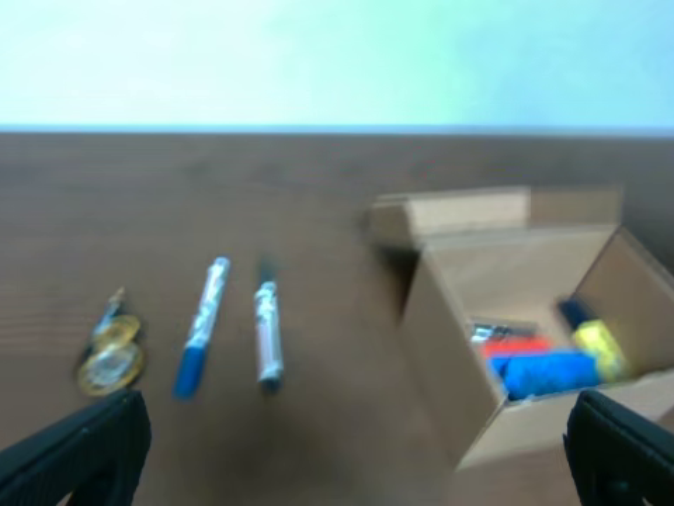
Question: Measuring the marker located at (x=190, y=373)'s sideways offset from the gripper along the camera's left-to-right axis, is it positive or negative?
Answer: negative

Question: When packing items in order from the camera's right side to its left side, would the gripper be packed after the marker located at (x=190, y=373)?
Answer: no

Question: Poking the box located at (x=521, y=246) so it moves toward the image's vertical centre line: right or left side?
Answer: right

